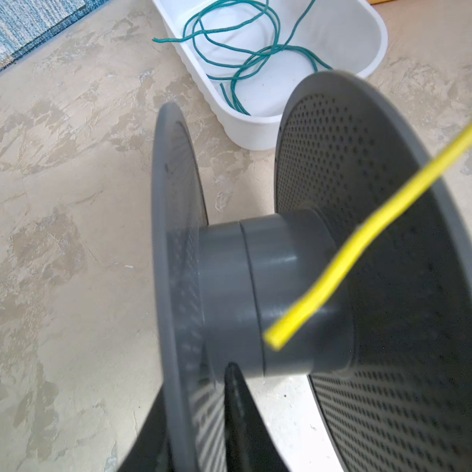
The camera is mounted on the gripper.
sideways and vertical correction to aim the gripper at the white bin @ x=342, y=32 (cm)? Shift it 14.4 cm right and 13.4 cm up.
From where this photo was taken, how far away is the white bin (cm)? Looks like 26.9 cm.
